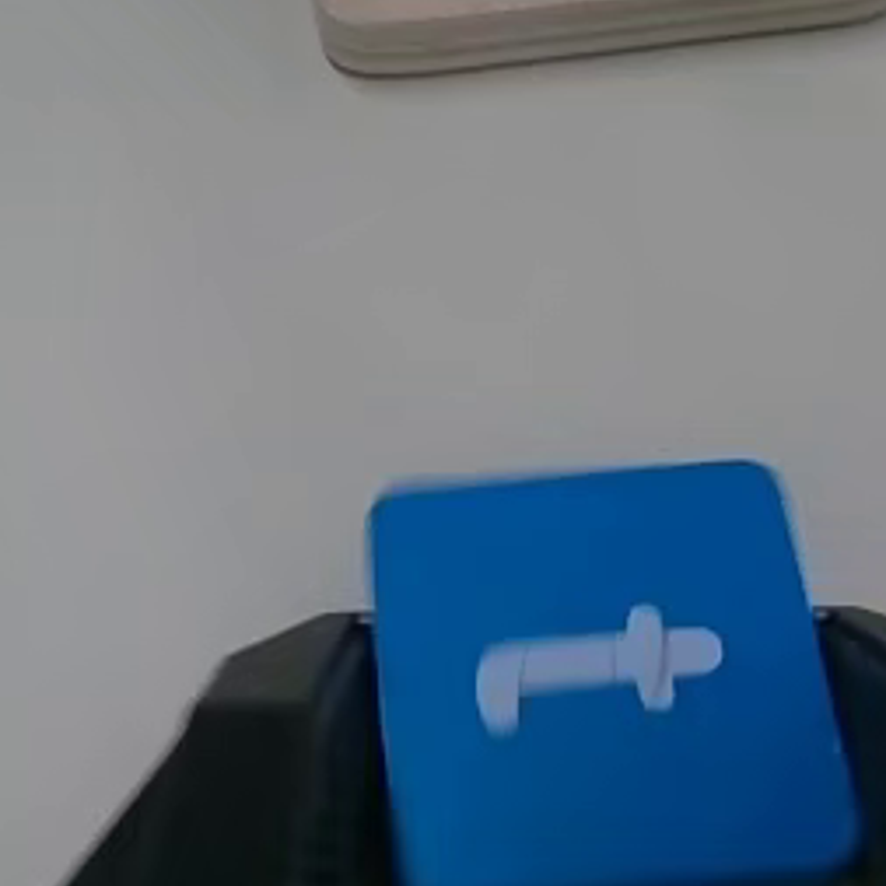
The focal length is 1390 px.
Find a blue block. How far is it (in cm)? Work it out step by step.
Pixel: (611, 737)
Opposite edges: (384, 710), (824, 674)
Size in pixels = √((824 − 384)² + (710 − 674)²) = 441 px
True size ≈ 2.9 cm
Distance from the camera = focal length × true size / size in pixels = 1390 × 2.9 / 441 = 9.1 cm
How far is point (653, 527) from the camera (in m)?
0.10
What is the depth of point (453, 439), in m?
0.12
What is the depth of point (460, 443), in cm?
11.7
